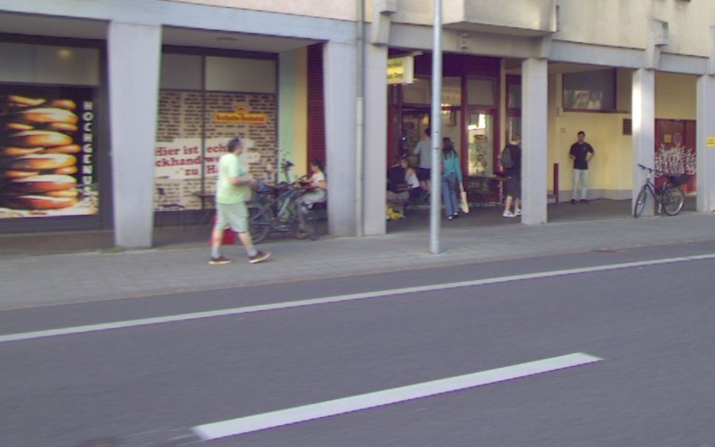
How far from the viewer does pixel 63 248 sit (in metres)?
11.4

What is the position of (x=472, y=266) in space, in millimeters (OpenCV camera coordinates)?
(1481, 533, 9964)

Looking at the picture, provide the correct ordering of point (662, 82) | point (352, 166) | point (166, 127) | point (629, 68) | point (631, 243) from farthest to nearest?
point (662, 82) > point (629, 68) > point (166, 127) > point (352, 166) > point (631, 243)

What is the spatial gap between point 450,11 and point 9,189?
846cm

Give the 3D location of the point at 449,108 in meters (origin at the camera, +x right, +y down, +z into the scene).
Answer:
(2.51, -2.97, 20.71)

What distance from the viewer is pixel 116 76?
11912mm

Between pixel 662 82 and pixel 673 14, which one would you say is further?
pixel 662 82

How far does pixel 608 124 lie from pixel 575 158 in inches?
65.4

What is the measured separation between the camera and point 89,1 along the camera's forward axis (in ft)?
38.1

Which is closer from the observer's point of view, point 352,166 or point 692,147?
point 352,166

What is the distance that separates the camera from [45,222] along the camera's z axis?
47.6ft

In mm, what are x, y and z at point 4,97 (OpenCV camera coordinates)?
(-6170, -2154, 13956)

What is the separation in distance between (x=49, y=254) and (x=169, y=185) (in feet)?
14.9

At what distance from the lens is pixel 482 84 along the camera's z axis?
19.0m

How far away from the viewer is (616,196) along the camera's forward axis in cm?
1942

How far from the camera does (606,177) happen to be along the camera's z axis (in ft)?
68.2

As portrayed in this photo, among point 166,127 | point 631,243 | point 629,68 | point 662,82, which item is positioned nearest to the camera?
point 631,243

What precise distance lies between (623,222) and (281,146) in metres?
7.14

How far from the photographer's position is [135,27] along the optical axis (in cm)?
1196

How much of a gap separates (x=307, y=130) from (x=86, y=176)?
4.50m

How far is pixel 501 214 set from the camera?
52.6 ft

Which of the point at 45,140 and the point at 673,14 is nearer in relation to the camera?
the point at 45,140

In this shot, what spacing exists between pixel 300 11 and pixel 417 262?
5.20m
